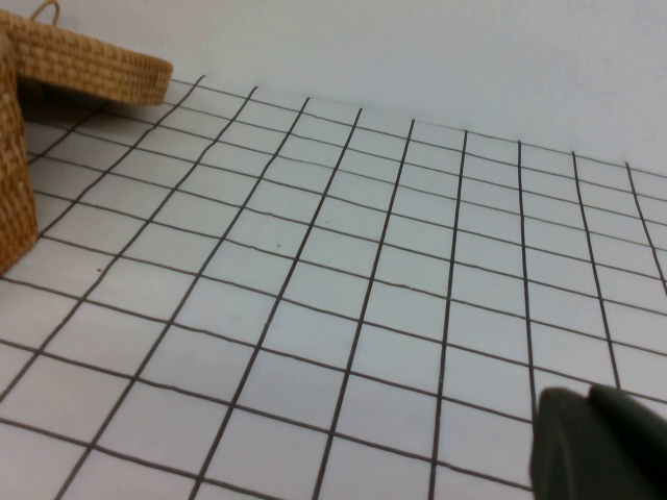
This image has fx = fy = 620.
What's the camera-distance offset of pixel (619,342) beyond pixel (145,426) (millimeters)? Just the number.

99

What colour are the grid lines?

The grid lines are black.

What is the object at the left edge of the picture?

A woven wicker basket with a lid

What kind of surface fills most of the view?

A white surface with a grid pattern

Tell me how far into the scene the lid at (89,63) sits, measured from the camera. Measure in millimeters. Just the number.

390

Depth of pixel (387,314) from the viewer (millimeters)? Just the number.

378

